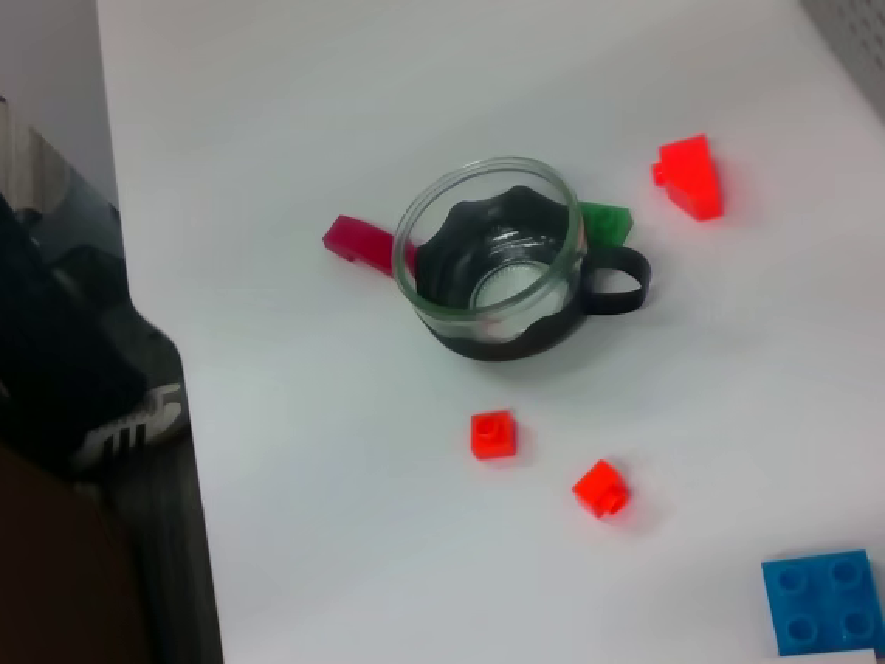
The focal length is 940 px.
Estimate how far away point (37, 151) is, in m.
2.008
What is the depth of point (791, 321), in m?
0.346
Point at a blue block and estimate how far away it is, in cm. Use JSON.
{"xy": [820, 596], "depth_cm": 28.8}
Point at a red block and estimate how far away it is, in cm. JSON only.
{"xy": [687, 171], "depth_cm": 37.8}
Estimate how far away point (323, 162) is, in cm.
48.9
